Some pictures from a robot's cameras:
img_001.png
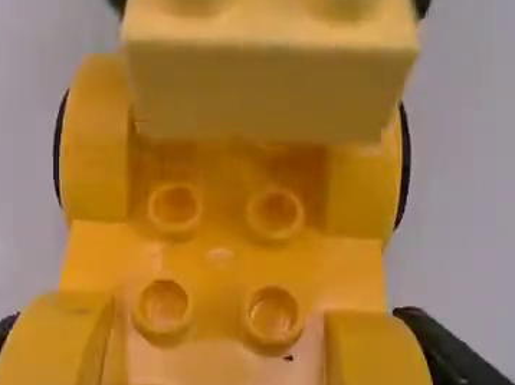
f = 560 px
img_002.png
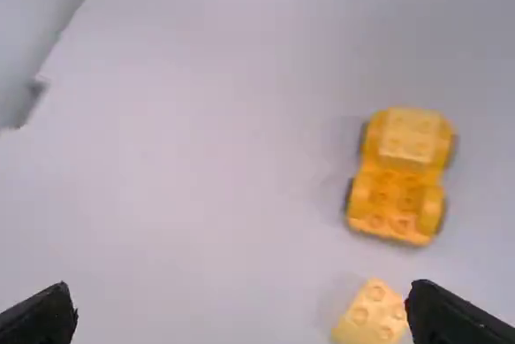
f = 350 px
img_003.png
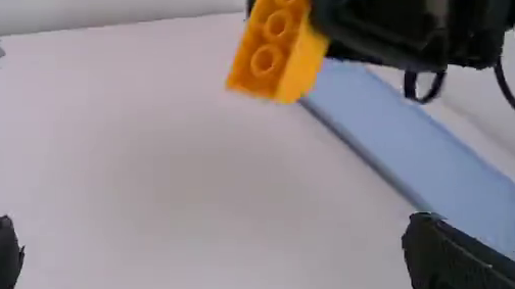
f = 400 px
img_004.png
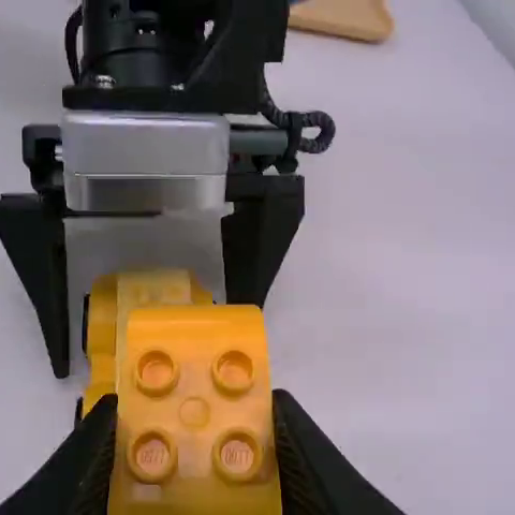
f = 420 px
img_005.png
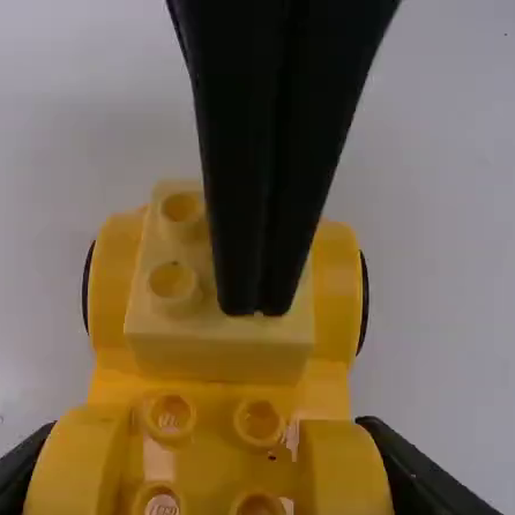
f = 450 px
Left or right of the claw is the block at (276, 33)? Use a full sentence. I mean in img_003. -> Compared with the jaws, the block at (276, 33) is off to the right.
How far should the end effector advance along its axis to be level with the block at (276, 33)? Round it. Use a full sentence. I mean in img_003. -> Projected onto the approach axis, the distance from the fingertips to the block at (276, 33) comes to 4 in.
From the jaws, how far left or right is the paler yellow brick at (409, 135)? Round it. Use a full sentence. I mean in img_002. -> Taken left-right from the claw, the paler yellow brick at (409, 135) is located 4 in right.
